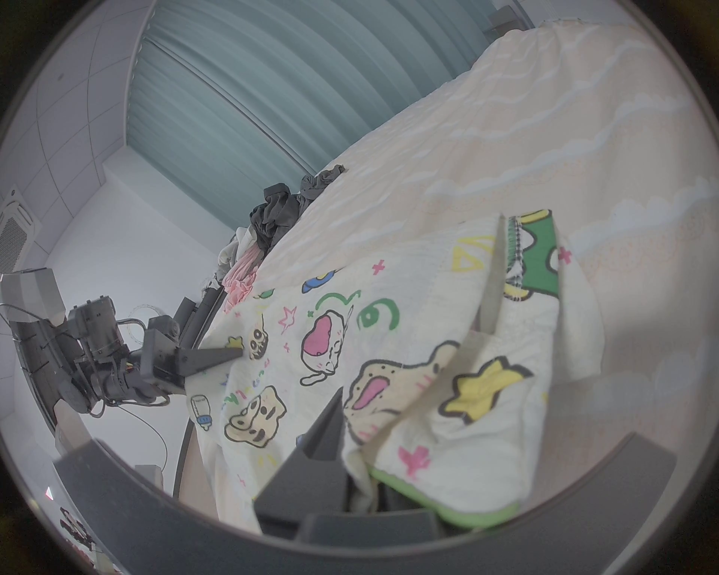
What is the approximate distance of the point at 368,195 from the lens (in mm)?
289

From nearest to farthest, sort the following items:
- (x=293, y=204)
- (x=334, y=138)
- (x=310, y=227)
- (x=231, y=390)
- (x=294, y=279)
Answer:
(x=231, y=390), (x=294, y=279), (x=310, y=227), (x=293, y=204), (x=334, y=138)

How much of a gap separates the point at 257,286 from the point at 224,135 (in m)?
1.784

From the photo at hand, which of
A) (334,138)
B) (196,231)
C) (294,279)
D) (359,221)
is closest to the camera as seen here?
(359,221)

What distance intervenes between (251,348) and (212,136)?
2166 mm

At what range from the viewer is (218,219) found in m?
2.231

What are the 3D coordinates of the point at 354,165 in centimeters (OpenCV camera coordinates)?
(-1.4, -37.6, 53.7)

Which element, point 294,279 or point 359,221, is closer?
point 359,221

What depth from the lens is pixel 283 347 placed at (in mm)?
143

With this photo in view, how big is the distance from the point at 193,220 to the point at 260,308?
284.7 cm

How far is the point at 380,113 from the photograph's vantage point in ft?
3.207

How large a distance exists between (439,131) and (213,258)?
285.7cm

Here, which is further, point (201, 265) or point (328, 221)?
point (201, 265)

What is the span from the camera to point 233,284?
602 mm

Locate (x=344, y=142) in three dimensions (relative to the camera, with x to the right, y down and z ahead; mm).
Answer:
(-107, -1054, 1196)

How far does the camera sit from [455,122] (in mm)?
219

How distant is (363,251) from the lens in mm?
205

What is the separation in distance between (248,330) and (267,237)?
0.548 meters

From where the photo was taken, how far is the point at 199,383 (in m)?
0.150

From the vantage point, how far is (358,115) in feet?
3.329

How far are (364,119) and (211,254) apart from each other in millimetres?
2404

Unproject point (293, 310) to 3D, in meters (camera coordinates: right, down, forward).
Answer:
(-0.052, 0.018, 0.150)

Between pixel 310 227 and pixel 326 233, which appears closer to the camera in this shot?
pixel 326 233
